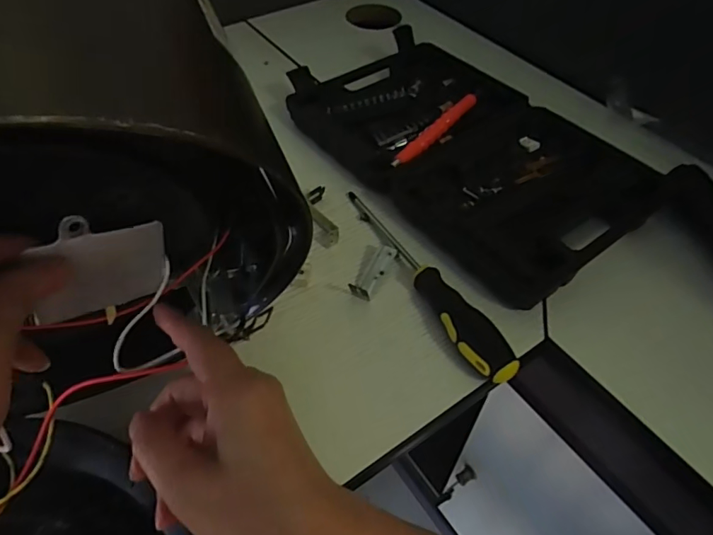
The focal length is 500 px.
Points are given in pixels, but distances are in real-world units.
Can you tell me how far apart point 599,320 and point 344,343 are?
0.253 meters

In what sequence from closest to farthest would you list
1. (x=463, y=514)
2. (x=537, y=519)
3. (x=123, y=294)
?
(x=123, y=294)
(x=537, y=519)
(x=463, y=514)

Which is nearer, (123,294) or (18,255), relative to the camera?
(18,255)

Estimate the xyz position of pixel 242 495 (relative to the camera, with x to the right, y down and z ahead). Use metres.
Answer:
(-0.046, 0.092, 0.201)

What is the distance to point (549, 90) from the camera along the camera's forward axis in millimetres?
596

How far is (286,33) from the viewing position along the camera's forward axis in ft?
2.272

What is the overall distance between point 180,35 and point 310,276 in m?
0.214

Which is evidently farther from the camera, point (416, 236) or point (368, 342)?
point (416, 236)

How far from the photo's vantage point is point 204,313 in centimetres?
27.3

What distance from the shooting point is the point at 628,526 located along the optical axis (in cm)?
45.8

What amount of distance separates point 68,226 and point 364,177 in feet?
0.962

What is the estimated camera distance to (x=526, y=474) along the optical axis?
57.1 centimetres

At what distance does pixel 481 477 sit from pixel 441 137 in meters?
0.466

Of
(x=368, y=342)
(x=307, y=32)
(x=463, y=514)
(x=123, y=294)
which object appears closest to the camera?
(x=123, y=294)

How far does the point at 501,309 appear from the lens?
397 mm

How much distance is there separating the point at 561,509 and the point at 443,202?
366mm

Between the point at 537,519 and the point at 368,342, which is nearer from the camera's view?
the point at 368,342

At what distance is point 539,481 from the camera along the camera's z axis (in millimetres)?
554

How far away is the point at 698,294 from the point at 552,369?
130 mm

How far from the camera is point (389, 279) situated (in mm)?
409

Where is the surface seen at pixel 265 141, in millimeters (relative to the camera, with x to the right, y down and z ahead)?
(-50, -68, 272)

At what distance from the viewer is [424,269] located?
0.397 metres

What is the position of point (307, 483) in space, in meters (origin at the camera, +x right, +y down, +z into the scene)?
(-0.021, 0.094, 0.218)
